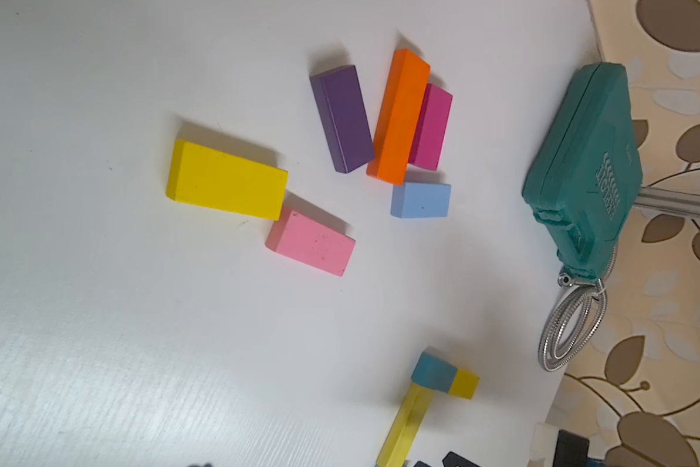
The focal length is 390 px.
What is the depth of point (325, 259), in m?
0.280
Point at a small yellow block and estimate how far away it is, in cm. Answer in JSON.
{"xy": [218, 181], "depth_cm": 21.5}
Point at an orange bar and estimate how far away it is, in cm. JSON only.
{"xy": [410, 70], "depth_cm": 29.0}
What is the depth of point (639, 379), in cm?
75.9
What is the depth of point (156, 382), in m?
0.233
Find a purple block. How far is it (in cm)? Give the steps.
Pixel: (335, 85)
Endpoints: (323, 125), (365, 114)
Size in pixels = √((365 - 323)² + (125 - 114)²) = 43 px
Physical size ≈ 3.0 cm
Depth = focal length · physical size / size in pixels = 390 · 3.0 / 43 = 27.2 cm
